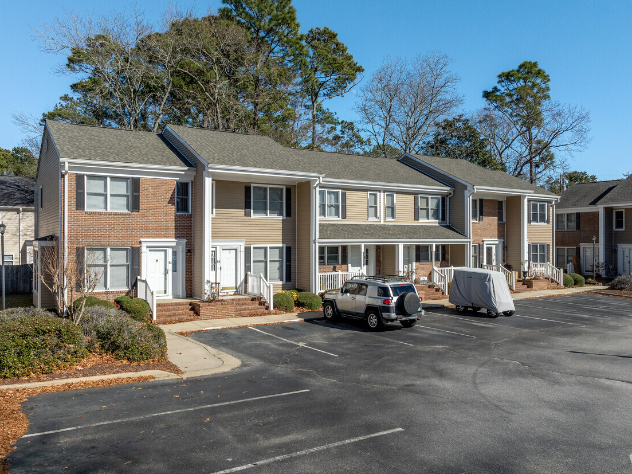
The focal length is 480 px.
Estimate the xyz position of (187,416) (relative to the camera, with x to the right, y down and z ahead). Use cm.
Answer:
(-236, 331, 869)

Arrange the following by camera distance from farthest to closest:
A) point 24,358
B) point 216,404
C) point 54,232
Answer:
point 54,232 → point 24,358 → point 216,404

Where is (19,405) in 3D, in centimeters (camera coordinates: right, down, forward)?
(-583, 331, 918)

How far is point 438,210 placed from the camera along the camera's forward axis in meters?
31.4

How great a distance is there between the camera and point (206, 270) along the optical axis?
20622mm

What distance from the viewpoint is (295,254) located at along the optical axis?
2515 centimetres

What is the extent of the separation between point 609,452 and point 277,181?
61.6 feet

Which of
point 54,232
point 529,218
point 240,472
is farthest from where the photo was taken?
point 529,218

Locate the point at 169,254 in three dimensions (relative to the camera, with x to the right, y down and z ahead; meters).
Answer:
(-6.63, 0.78, 21.32)

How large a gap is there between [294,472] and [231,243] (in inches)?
667

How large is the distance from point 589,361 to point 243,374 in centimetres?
957

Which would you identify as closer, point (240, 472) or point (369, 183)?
point (240, 472)

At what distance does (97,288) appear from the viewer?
1924cm

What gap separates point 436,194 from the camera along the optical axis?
31206mm

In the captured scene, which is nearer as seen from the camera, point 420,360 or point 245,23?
point 420,360

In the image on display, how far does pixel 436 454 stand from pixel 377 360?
5935 mm

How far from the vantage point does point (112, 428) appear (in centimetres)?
808

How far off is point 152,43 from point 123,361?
29.9 metres

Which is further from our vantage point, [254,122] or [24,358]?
[254,122]

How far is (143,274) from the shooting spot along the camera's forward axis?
67.6 feet

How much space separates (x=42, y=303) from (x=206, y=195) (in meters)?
8.60

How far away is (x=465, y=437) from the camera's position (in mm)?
7937

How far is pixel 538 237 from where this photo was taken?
3526 centimetres
